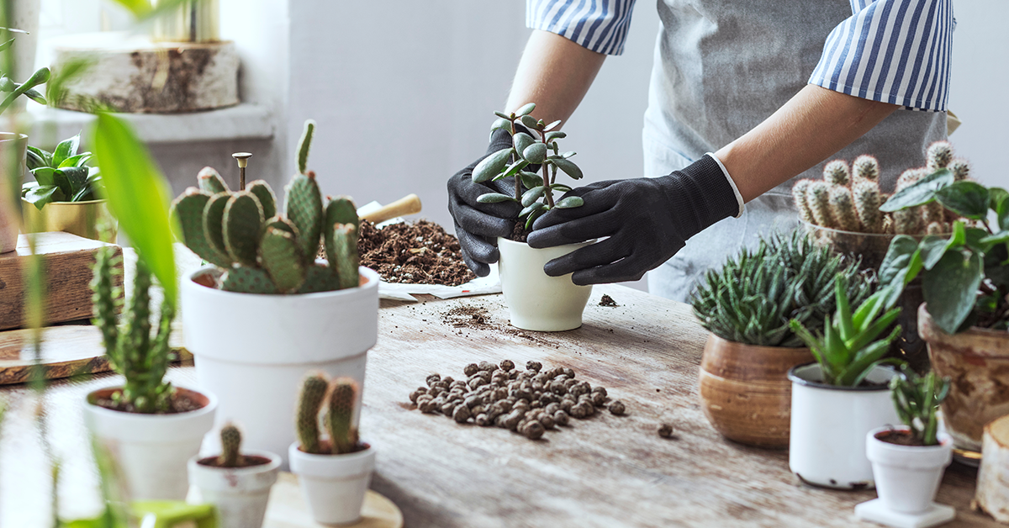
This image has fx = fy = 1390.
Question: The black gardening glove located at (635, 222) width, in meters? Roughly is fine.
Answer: 0.1 meters

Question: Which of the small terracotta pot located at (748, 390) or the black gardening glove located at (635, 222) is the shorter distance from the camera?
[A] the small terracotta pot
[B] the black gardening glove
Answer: [A] the small terracotta pot

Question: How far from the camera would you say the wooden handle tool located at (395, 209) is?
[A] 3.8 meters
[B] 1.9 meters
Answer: [B] 1.9 meters

